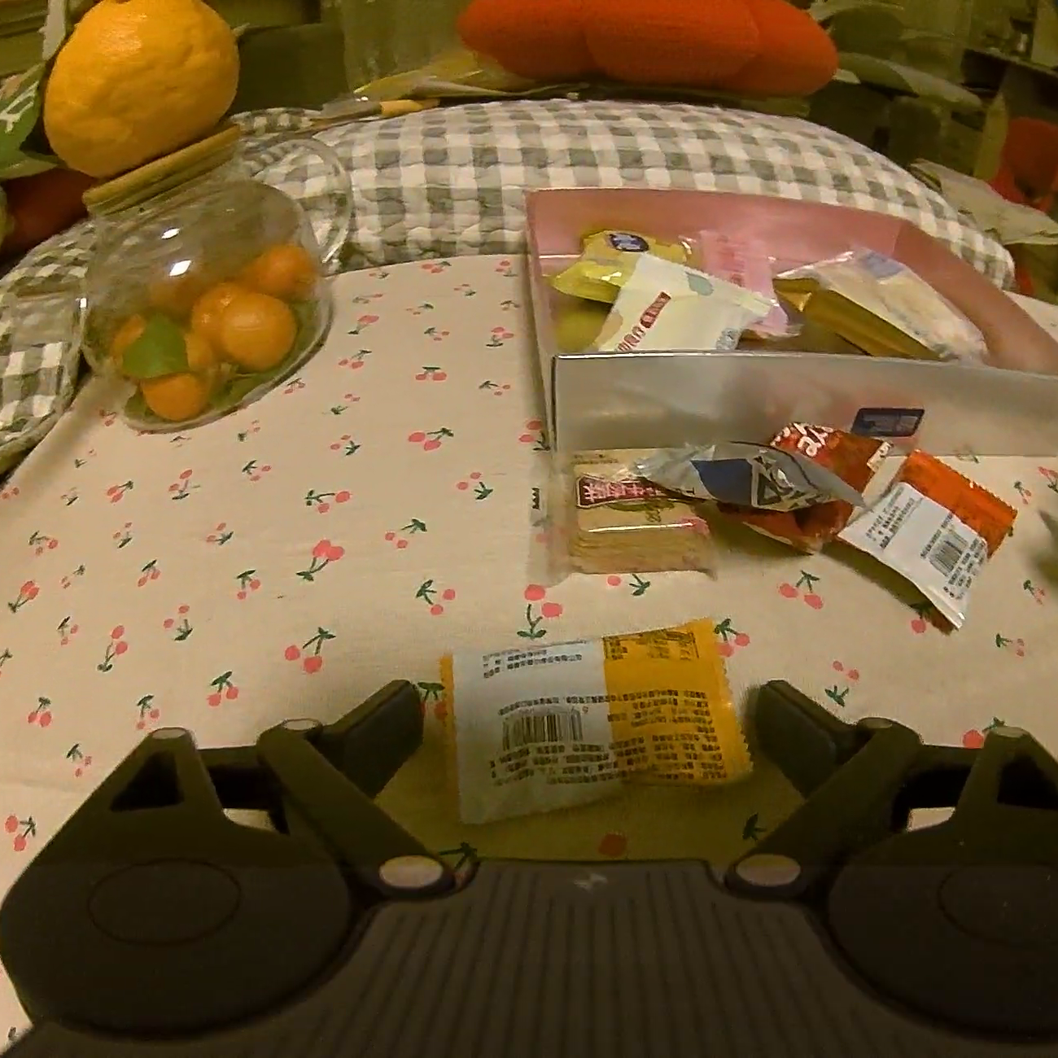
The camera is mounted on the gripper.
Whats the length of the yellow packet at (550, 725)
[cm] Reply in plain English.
Around 7.3 cm, longest side.
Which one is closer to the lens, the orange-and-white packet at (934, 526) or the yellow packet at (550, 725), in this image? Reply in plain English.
Pretty sure it's the yellow packet.
